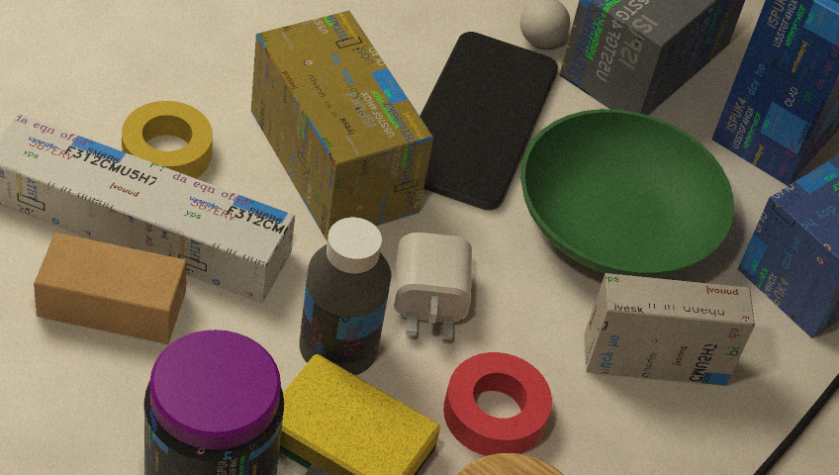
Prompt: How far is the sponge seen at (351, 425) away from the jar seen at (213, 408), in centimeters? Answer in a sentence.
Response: The direct distance between the sponge seen at (351, 425) and the jar seen at (213, 408) works out to 11.7 cm.

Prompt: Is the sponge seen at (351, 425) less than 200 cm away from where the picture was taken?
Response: Yes.

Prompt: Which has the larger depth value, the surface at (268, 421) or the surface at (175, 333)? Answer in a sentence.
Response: In this photo, of the surface at (268, 421) and the surface at (175, 333), the more distant one is the surface at (175, 333).

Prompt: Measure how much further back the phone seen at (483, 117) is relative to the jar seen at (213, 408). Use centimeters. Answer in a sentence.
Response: Compared with the jar seen at (213, 408), the phone seen at (483, 117) is farther from the lens by 28.7 cm.

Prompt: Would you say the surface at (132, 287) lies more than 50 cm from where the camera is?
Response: Yes.

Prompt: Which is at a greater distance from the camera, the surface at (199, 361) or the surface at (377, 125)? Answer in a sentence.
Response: Looking at the surface at (199, 361) and the surface at (377, 125), the one further back is the surface at (377, 125).

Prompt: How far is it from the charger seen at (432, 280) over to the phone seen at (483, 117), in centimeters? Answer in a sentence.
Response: Between the charger seen at (432, 280) and the phone seen at (483, 117), the distance is 17.3 cm.

